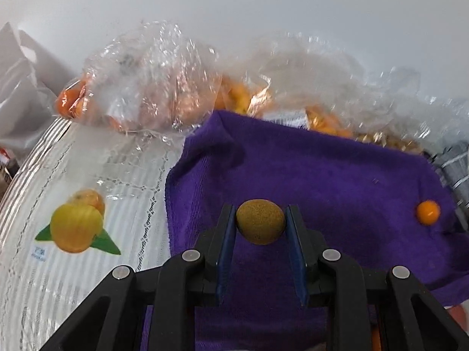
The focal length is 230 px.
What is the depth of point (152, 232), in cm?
16.7
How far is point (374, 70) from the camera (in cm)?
29.5
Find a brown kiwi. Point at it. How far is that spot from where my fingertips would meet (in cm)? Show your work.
Where the fingertips would meet: pixel (259, 212), depth ≈ 13.1 cm
Brown kiwi: pixel (261, 221), depth ≈ 10.9 cm
Forward = object depth - fingertip depth = 10.9 - 13.1 = -2.2 cm
Right of the fingertips ≈ 0.1 cm
Down from the fingertips ≈ -0.1 cm
Straight-line distance = √(forward² + right² + down²) = √((-2.2)² + 0.1² + (-0.1)²) = 2.2 cm
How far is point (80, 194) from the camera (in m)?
0.17
